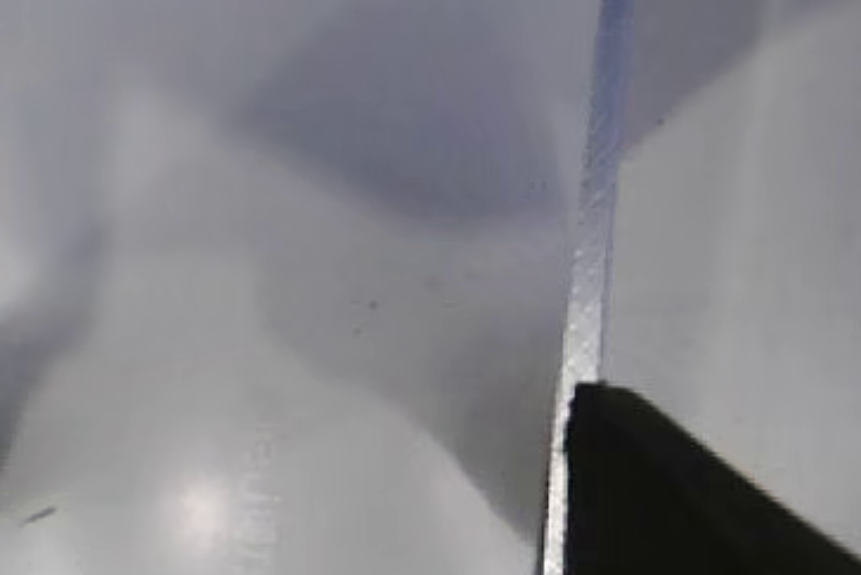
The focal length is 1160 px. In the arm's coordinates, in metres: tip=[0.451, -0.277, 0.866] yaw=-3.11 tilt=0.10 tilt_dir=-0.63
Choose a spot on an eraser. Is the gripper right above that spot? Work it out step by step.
Eraser: pixel (280, 169)
Where the gripper would land: (256, 402)
Gap right in the picture ≈ 0.003 m
Gap up in the picture ≈ 0.027 m
Picture right, in the arm's axes = (cos(yaw), sin(yaw)) = (cos(-3.11), sin(-3.11)) = (-1.000, -0.032)
Picture up, in the arm's axes = (-sin(yaw), cos(yaw)) = (0.032, -1.000)
Move = gap right × picture right + gap up × picture up = 0.003 × (-1.000, -0.032) + 0.027 × (0.032, -1.000) = (-0.002, -0.027) m
Target = tip + move = (0.451, -0.277) + (-0.002, -0.027) = (0.449, -0.304) m
Length of the move = √((-0.002)² + (-0.027)²) = 0.027 m
Lined up (within 0.02 m)? 0.027 ≥ 0.02, so no
